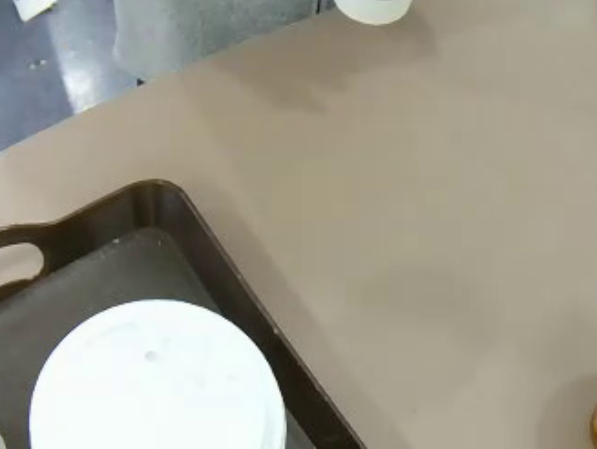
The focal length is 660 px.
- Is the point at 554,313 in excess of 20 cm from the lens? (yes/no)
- Yes.
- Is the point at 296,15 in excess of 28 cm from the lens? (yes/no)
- Yes.
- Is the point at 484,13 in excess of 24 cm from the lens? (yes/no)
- Yes.
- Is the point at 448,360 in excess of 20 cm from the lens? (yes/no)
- Yes.
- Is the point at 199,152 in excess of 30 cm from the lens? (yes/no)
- Yes.
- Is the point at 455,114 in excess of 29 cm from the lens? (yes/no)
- Yes.
